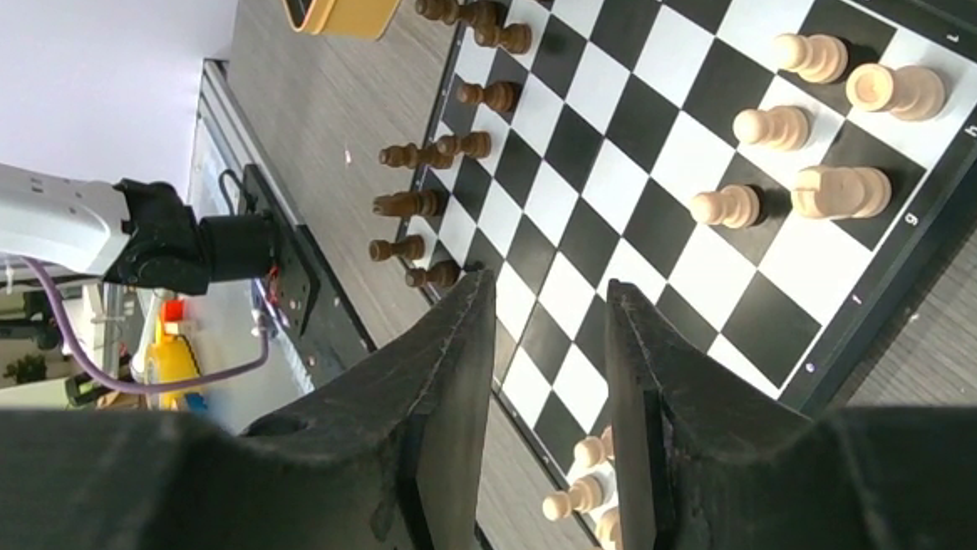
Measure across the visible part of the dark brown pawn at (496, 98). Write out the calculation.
Real span ≈ 3.2 cm
Edges: (458, 98), (518, 98)
Span in pixels = 518 - 458 = 60 px
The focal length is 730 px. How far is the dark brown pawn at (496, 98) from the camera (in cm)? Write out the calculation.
Distance from the camera = focal length · real span / span in pixels = 730 · 3.2 / 60 = 38.9 cm
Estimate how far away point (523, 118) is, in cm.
37.2
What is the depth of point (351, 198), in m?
0.577
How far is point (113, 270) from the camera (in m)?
0.591
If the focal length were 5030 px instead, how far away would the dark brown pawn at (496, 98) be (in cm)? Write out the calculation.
Distance from the camera = focal length · real span / span in pixels = 5030 · 3.2 / 60 = 268.3 cm
